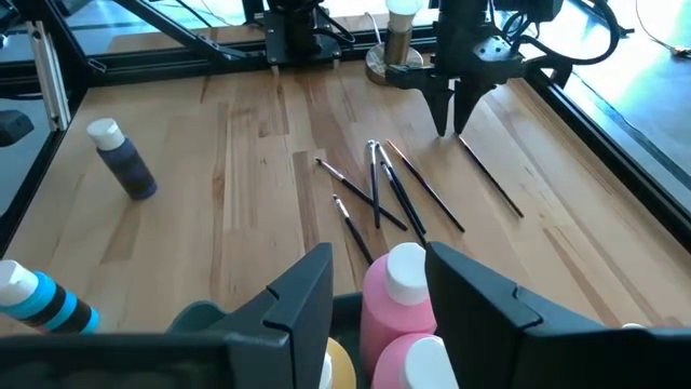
Question: camera to the spot at x=212, y=28 distance pls
Answer: It's 69.7 centimeters away.

Question: What's nearer the camera in this picture, the spot at x=35, y=196 or the spot at x=542, y=97?
Answer: The spot at x=35, y=196 is closer.

Question: Checking: how far is the spot at x=9, y=77 from my camera right now?
Answer: I'd estimate 55.4 centimeters.

Question: how far away is the spot at x=308, y=107 from the camera in this shot
Answer: Looks like 53.7 centimeters.

Question: I want to know how far the spot at x=212, y=28 is from the spot at x=542, y=97.
Answer: I get 62.8 centimeters.

Question: How far do you reckon the spot at x=308, y=107 is from the spot at x=340, y=98?
Answer: 5.4 centimeters or so.

Question: Please report the distance between the lens and the spot at x=335, y=35.
Answer: Close to 60.9 centimeters.

